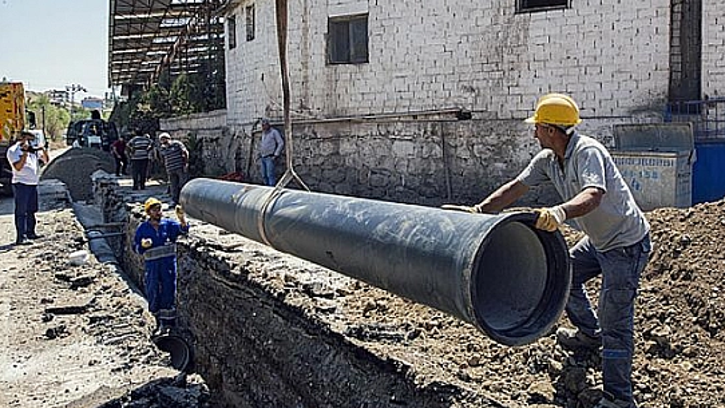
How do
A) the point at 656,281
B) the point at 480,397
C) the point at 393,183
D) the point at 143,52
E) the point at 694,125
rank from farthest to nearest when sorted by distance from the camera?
the point at 143,52 → the point at 393,183 → the point at 694,125 → the point at 656,281 → the point at 480,397

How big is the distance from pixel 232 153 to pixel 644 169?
9663 millimetres

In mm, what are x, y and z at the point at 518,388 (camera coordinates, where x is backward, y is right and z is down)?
(-3809, 816, 965)

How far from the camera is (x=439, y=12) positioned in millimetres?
11645

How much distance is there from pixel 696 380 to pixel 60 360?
6.39 metres

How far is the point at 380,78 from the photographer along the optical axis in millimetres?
12406

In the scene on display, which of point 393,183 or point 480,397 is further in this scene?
point 393,183

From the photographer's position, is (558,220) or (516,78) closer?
(558,220)

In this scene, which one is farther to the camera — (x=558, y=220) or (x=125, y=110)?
(x=125, y=110)

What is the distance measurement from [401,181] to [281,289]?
21.7 ft

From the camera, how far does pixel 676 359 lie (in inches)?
154

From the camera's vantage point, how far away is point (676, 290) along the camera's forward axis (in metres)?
4.56

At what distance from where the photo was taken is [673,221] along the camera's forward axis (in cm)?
568

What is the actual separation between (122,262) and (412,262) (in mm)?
10878

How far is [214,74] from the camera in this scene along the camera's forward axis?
21944mm

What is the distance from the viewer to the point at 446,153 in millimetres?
11603

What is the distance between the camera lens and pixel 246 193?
466cm

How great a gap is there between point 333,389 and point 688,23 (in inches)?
319

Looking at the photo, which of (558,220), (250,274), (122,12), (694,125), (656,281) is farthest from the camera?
(122,12)

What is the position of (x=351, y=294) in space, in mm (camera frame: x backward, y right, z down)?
(-5648, -85, 700)

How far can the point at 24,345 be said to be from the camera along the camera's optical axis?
8084 millimetres

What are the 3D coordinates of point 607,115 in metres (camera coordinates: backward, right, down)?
(-10.34, 3.55, -1.27)

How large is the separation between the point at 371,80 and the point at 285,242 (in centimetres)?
886
